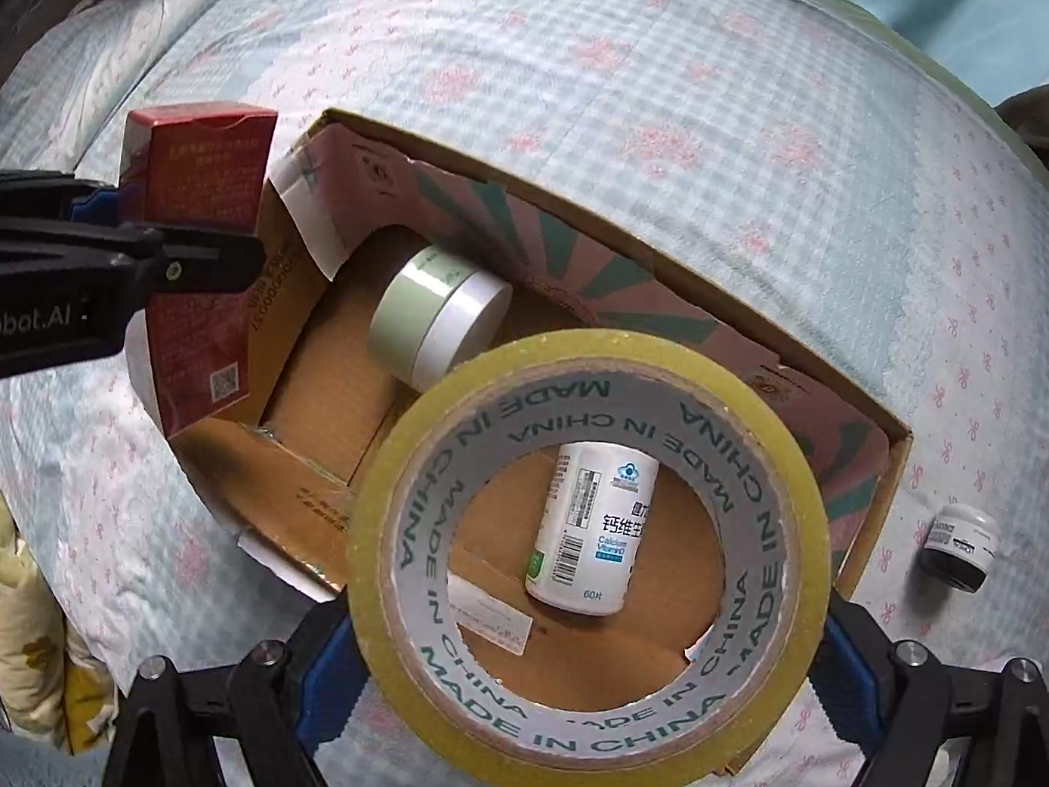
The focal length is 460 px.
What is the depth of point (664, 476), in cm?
24.8
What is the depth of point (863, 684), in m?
0.06
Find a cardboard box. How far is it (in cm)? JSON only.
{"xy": [280, 465], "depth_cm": 19.9}
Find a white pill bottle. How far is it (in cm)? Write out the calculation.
Pixel: (599, 499)
Edge pixels: (544, 514), (639, 540)
Apparent span = √((639 - 544)² + (540 - 514)²) = 98 px
True span ≈ 4.6 cm
Distance from the camera = focal length × true span / apparent span = 460 × 4.6 / 98 = 21.6 cm
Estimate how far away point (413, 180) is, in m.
0.18
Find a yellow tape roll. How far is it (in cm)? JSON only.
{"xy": [561, 387], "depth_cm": 9.6}
